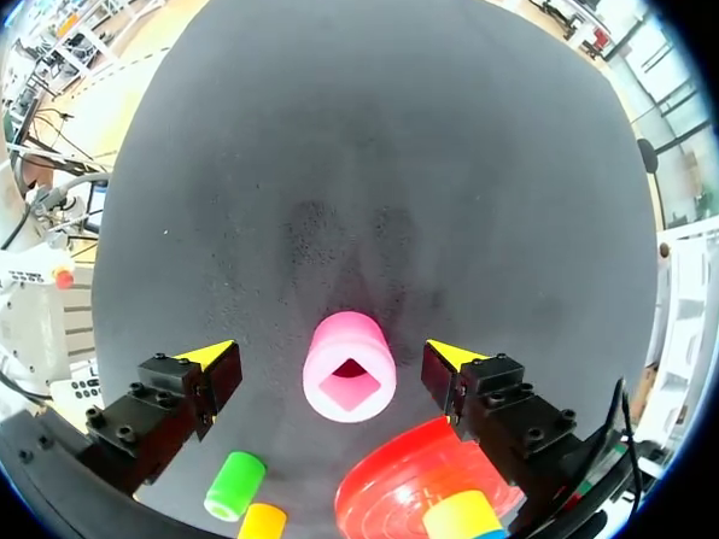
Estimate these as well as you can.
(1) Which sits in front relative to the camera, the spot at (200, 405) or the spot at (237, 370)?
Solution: the spot at (200, 405)
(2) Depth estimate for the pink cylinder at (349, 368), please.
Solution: 3.5 in
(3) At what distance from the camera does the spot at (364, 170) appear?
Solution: 5.5 in
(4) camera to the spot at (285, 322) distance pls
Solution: 5.3 in
